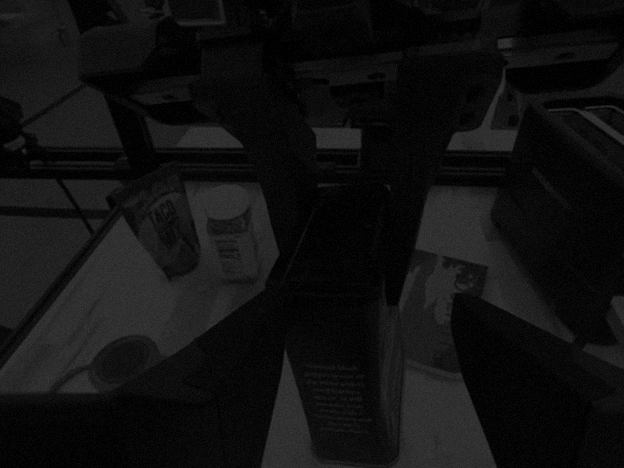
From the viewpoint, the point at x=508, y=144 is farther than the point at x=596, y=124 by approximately 10 inches.
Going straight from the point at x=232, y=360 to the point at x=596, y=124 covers 19 inches.
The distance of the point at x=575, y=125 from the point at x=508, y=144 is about 11 inches.
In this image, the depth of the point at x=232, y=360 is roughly 3 inches.
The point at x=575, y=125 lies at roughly 16 inches from the camera.
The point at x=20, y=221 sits 78 inches from the camera.
